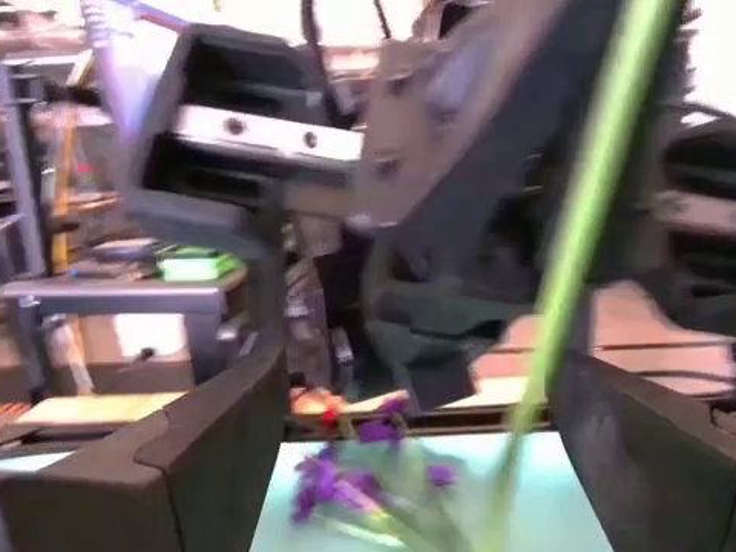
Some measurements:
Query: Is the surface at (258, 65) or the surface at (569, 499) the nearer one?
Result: The surface at (258, 65)
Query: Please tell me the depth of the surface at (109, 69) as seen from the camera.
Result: 80.9 centimetres
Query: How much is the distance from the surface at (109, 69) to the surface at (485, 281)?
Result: 87.7 centimetres
